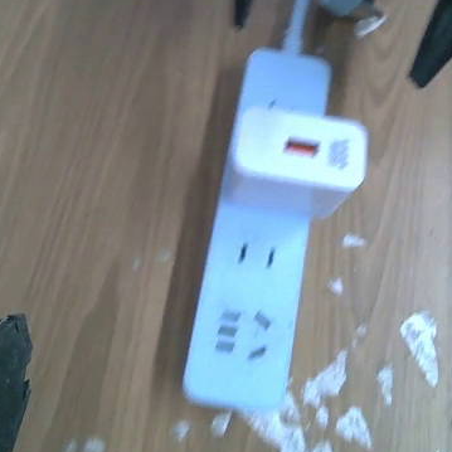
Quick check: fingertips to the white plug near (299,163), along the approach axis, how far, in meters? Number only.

0.100

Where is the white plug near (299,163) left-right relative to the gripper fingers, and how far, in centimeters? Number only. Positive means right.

1.7

